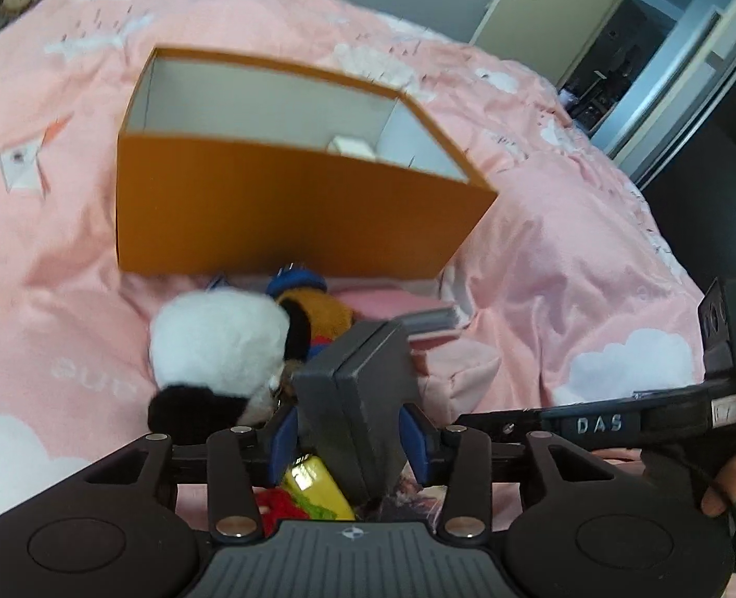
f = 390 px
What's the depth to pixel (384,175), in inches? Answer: 10.4 inches.
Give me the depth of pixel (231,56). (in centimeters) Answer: 32.8 centimeters.
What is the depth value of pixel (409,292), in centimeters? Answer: 37.7 centimeters.
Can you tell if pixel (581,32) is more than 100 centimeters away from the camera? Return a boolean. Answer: True
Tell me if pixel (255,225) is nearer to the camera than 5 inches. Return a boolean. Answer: False
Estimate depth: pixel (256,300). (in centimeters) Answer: 20.4 centimeters.
